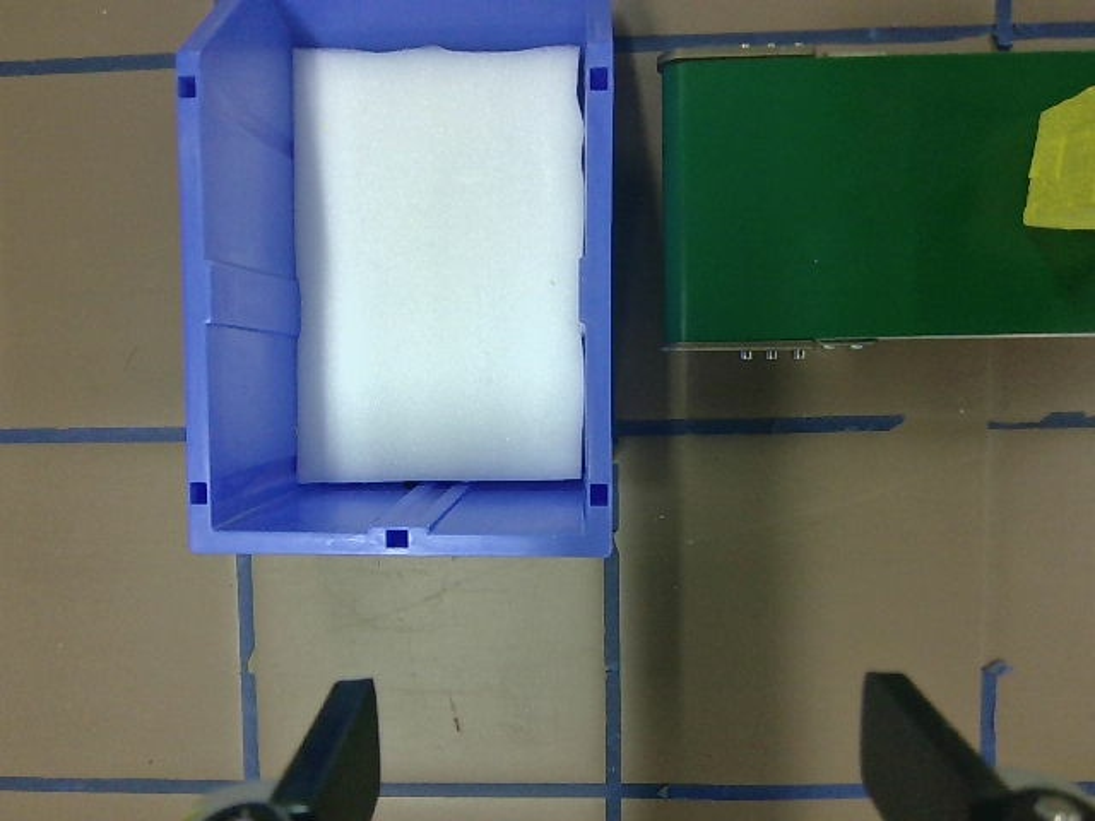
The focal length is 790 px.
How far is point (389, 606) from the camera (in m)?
0.517
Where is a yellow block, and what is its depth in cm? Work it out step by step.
Location: (1063, 166)
Endpoints: (1059, 105), (1059, 228)
Size in the image = 228 − 105 = 123 px
Physical size ≈ 6.2 cm
Depth = focal length × physical size / size in the image = 790 × 6.2 / 123 = 39.8 cm
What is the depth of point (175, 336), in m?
0.515
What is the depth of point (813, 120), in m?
0.413
